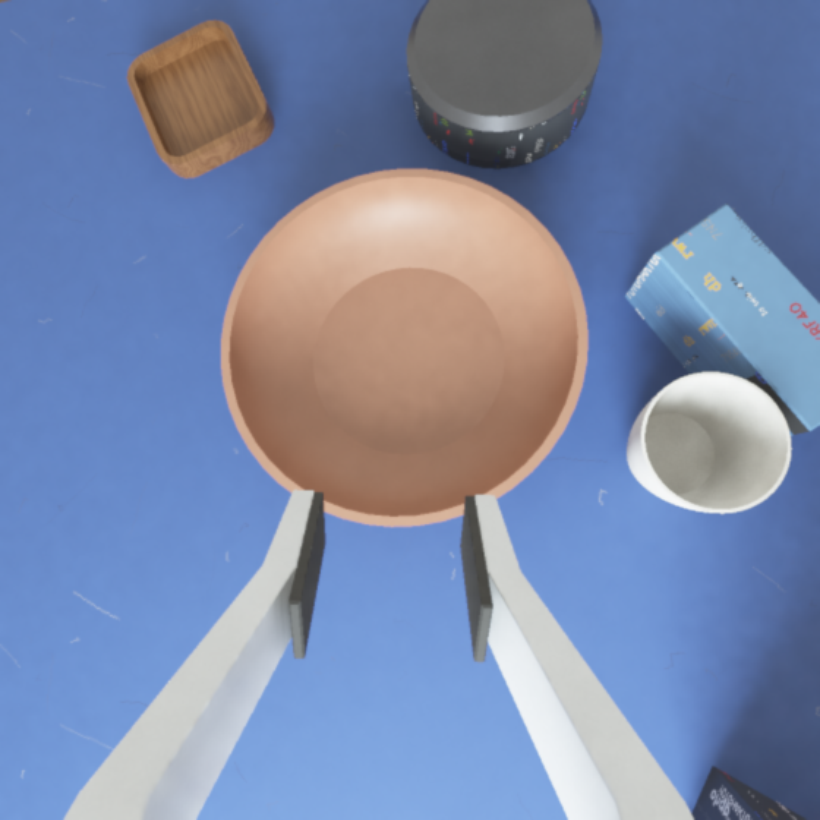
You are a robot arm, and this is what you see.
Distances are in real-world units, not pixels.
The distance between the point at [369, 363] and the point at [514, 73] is 0.14 m.
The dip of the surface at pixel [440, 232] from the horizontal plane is 39°.
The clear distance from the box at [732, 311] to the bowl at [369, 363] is 0.03 m.
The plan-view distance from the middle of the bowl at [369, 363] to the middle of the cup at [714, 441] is 0.12 m.
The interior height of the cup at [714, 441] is 0.04 m.
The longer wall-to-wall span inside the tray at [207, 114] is 0.06 m.
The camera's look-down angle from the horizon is 78°.
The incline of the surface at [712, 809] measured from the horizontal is 90°.
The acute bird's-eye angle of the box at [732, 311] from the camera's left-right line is 56°.
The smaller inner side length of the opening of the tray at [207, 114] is 0.05 m.
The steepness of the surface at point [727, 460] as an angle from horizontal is 78°.
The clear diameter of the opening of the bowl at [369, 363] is 0.14 m.
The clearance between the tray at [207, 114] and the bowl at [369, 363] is 0.07 m.
